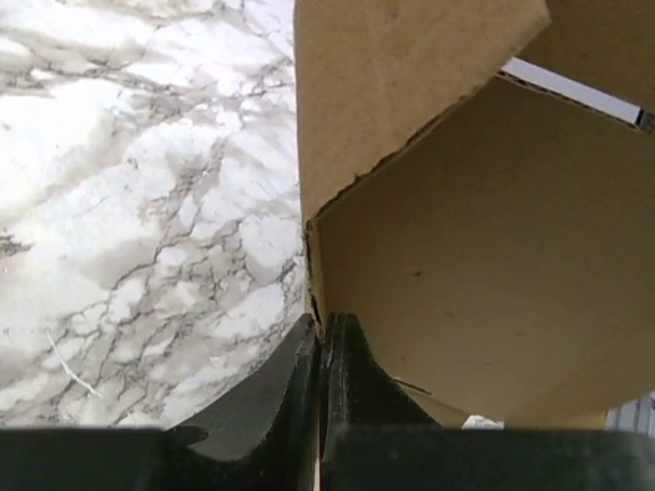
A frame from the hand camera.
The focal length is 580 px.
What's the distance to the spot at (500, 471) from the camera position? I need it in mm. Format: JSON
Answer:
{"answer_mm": 31}
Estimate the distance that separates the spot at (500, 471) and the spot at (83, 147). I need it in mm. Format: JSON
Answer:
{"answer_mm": 379}
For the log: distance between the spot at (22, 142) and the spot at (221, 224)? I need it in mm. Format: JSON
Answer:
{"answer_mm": 129}
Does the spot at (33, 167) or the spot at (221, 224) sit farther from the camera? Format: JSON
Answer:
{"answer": "spot at (221, 224)"}
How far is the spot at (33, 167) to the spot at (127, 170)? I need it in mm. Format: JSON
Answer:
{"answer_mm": 60}
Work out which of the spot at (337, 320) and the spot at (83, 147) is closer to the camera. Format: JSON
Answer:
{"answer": "spot at (337, 320)"}
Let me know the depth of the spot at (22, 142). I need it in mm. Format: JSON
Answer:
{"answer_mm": 338}
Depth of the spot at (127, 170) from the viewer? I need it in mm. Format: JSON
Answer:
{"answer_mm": 379}
